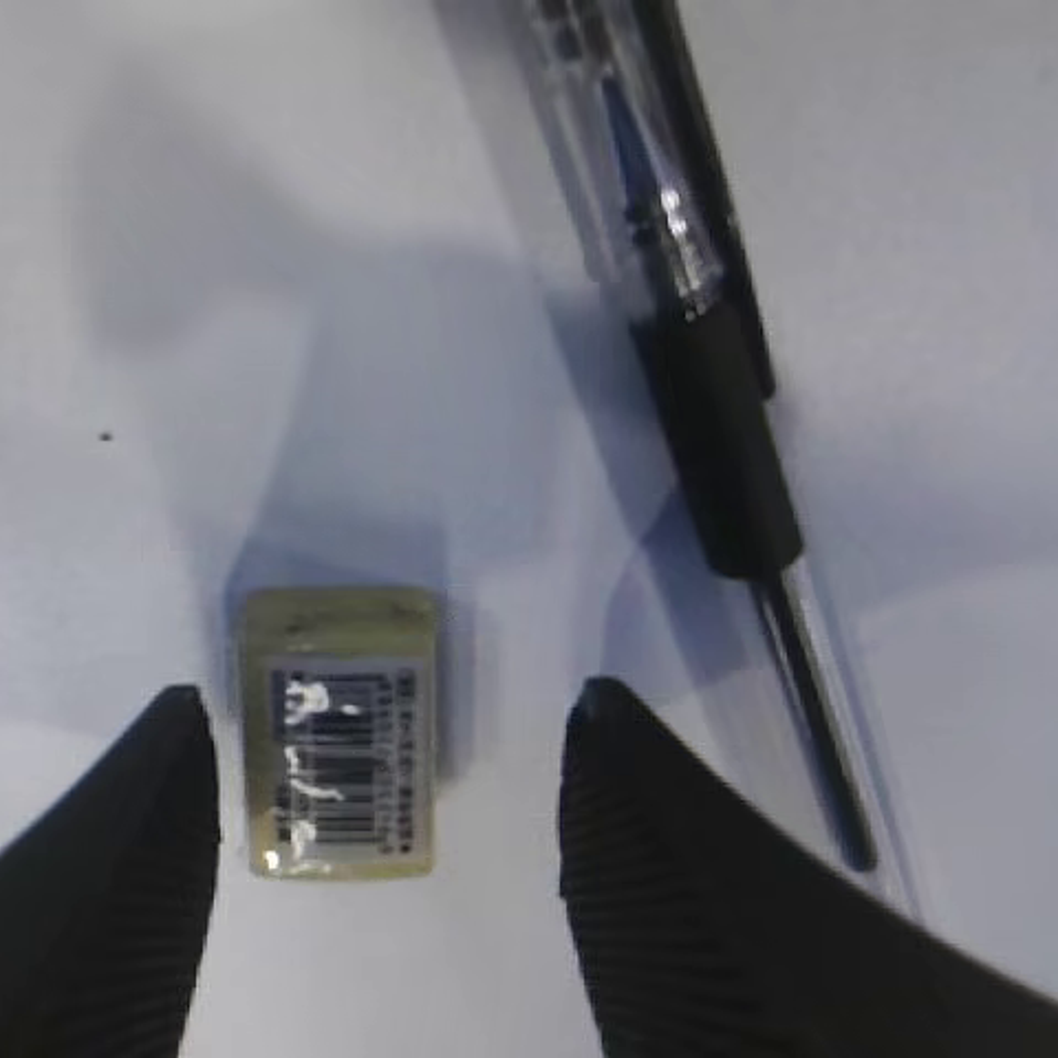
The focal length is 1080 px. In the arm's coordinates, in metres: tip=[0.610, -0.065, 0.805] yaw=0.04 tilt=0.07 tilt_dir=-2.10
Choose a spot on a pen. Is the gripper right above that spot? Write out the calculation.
Pen: at (699, 351)
Where the gripper would land: (382, 713)
Gap right in the image ≈ 0.031 m
Gap up in the image ≈ 0.041 m
Image right, in the arm's axes = (cos(yaw), sin(yaw)) = (cos(0.04), sin(0.04)) = (0.999, 0.040)
Image up, in the arm's axes = (-sin(yaw), cos(yaw)) = (-0.040, 0.999)
Move = gap right × image right + gap up × image up = 0.031 × (0.999, 0.040) + 0.041 × (-0.040, 0.999) = (0.029, 0.042) m
Target = tip + move = (0.610, -0.065) + (0.029, 0.042) = (0.639, -0.023) m
Distance to move = √(0.029² + 0.042²) = 0.051 m
Lined up (within 0.02 m)? 0.051 ≥ 0.02, so no
